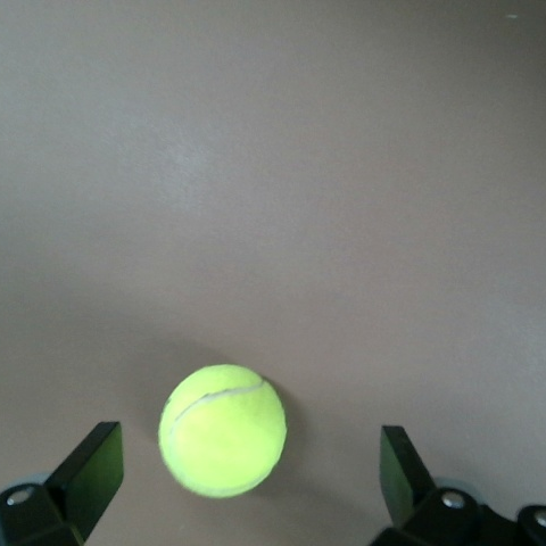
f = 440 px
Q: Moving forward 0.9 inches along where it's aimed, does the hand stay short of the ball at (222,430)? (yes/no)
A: yes
